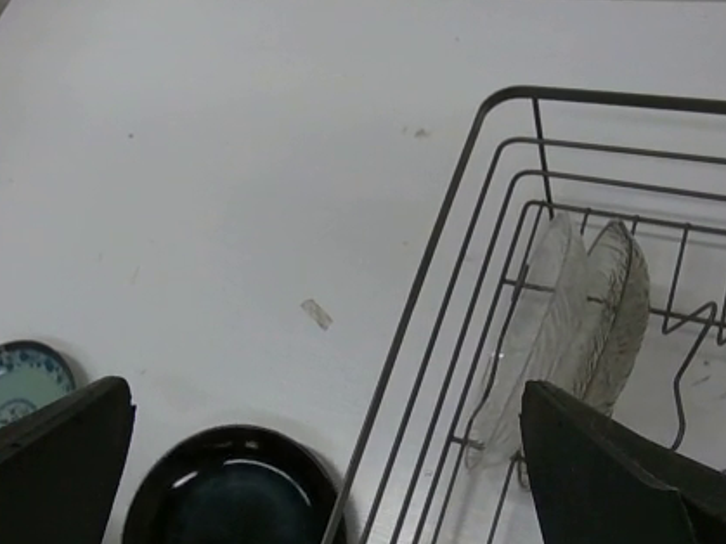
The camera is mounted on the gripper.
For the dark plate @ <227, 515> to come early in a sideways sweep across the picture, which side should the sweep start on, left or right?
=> Left
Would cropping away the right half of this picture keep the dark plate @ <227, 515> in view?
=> Yes
